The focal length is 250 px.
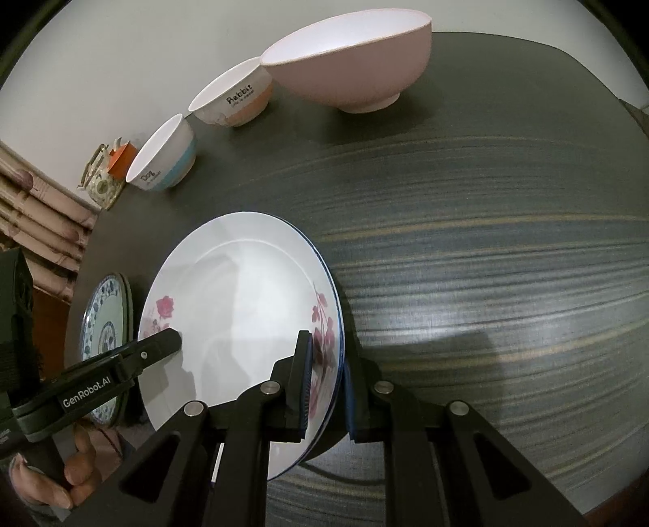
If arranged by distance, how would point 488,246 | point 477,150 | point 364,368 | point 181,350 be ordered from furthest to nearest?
point 181,350
point 477,150
point 488,246
point 364,368

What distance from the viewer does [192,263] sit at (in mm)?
177

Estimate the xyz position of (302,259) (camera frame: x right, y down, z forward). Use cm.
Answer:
(-1.3, -0.9, 13.4)

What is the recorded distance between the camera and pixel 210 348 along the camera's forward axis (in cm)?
15.6

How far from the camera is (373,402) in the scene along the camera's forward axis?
0.074 metres

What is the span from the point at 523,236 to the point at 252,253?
174mm

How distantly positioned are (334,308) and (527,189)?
151 mm

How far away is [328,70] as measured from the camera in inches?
4.70

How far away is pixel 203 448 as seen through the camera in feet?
0.174

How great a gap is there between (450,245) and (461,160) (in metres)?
0.070

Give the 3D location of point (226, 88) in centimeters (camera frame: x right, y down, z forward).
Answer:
(-14.1, -26.4, 25.6)

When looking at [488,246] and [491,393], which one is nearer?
[491,393]

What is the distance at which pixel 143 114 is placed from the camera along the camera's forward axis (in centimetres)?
36.9

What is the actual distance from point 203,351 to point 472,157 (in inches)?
9.39

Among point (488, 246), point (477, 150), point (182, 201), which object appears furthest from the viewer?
point (182, 201)

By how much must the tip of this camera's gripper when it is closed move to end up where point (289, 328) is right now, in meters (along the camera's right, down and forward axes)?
(-0.022, -0.007, 0.008)

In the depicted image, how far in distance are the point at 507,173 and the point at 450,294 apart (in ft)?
0.328

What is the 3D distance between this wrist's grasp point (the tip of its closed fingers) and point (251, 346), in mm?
50

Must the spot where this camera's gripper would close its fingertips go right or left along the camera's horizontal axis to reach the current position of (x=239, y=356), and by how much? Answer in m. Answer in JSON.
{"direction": "left", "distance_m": 0.056}

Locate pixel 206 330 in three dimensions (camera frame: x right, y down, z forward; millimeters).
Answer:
(-86, 40, 162)

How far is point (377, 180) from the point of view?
0.526 feet

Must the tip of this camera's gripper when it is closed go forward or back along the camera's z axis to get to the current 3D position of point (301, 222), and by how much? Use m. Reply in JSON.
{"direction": "forward", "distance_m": 0.042}

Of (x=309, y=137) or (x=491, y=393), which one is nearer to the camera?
(x=491, y=393)

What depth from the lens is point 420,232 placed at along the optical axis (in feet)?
0.453

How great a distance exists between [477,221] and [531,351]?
82 mm

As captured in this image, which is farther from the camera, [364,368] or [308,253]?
[308,253]

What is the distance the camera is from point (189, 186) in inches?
10.13
